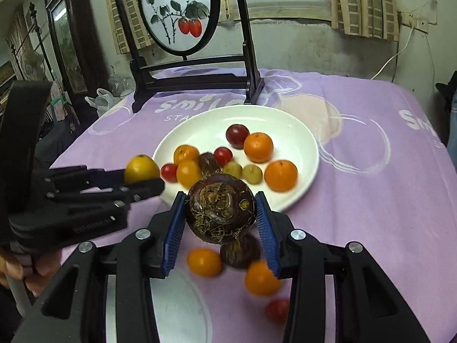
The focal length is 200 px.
### Suppose one were moved onto the camera's line of sight to the other, both keeping their distances. Which of the smaller orange fruit seen at (280, 176) or the red tomato seen at (277, 310) would do the blocking?
The red tomato

### If the dark brown wrinkled fruit seen at (221, 209) and the smaller orange fruit seen at (280, 176) swapped places, would the dark brown wrinkled fruit seen at (221, 209) end up farther from the camera than it is now?
Yes

